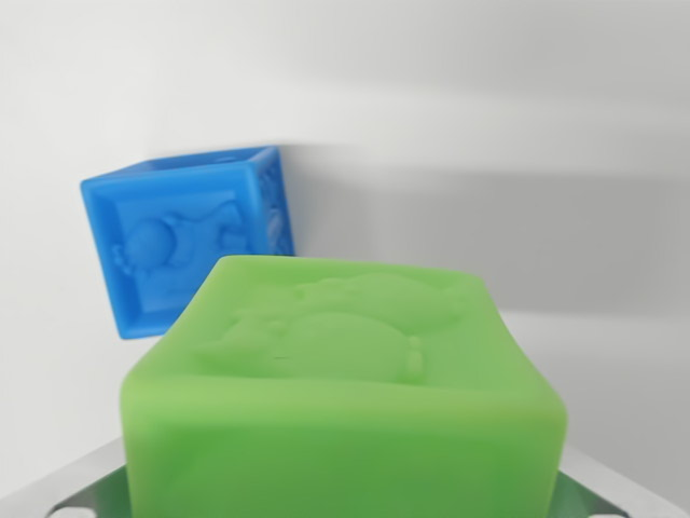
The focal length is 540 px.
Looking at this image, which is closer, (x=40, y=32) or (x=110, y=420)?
(x=40, y=32)

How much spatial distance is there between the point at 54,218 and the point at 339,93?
4.92 inches

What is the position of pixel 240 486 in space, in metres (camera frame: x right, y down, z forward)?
(-0.015, 0.030, 0.074)

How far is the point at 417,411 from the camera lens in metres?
0.071

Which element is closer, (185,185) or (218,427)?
(218,427)

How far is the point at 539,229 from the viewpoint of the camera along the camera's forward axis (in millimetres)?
221

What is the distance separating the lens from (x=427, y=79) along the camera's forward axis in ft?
0.675

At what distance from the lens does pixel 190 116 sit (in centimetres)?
21.0

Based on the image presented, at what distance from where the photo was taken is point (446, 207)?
219mm

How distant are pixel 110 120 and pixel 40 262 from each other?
0.221ft

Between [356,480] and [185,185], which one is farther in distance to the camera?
[185,185]

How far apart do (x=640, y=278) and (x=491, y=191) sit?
7.3 centimetres

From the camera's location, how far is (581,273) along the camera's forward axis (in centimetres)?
22.6

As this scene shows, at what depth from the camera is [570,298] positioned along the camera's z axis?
0.753ft

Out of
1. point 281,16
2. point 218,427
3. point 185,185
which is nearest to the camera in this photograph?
point 218,427

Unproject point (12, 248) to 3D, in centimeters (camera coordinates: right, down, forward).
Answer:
(-14.0, -0.5, 22.5)

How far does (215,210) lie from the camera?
172mm

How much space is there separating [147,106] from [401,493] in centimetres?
18.3

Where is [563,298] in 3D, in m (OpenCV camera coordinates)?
(0.088, 0.016, 0.229)

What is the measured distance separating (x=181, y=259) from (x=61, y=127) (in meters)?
0.083

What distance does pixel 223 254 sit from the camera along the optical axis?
17.6 cm

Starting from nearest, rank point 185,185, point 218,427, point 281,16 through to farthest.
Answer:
point 218,427, point 185,185, point 281,16

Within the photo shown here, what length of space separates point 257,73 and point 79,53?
66mm
